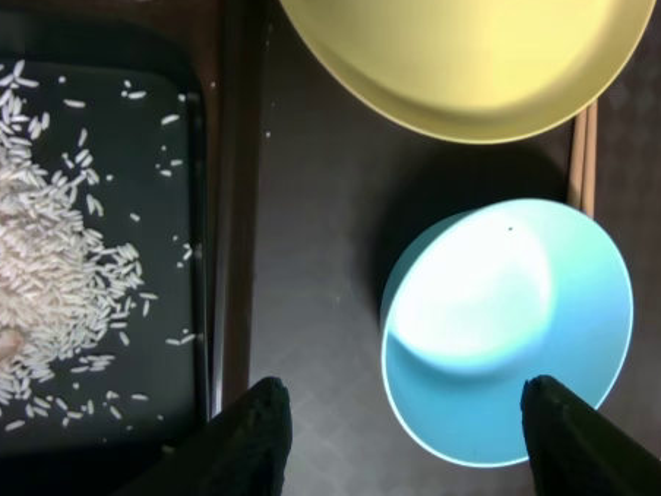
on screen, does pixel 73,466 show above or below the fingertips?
Pixel 73,466 appears below the fingertips in the image.
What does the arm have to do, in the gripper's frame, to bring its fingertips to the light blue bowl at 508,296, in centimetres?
The fingertips will meet the light blue bowl at 508,296 after a gripper-frame move of 5.6 centimetres to the right, 6.7 centimetres down and 13.9 centimetres forward.
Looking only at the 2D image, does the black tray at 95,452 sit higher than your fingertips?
No.
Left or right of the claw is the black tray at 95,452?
To line up with the black tray at 95,452, the gripper must shift left.
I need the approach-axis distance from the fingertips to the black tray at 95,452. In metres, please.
In the gripper's forward direction, the gap from the tips to the black tray at 95,452 measures 0.069 metres.
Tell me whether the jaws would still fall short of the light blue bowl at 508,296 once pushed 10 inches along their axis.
no
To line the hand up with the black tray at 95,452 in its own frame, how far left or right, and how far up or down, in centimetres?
The sideways and vertical offset from the gripper's axis to the black tray at 95,452 is 13.2 centimetres to the left and 10.2 centimetres down.
